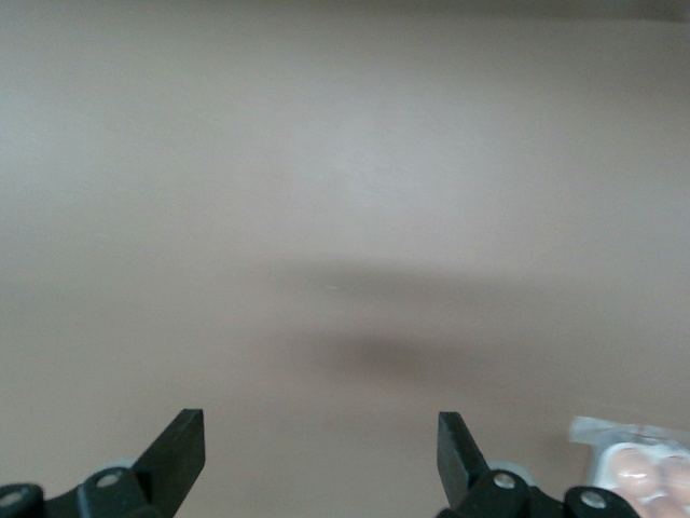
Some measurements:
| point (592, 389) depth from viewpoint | 456 mm |
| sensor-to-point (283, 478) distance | 506 mm |
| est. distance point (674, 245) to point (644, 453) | 219 mm |
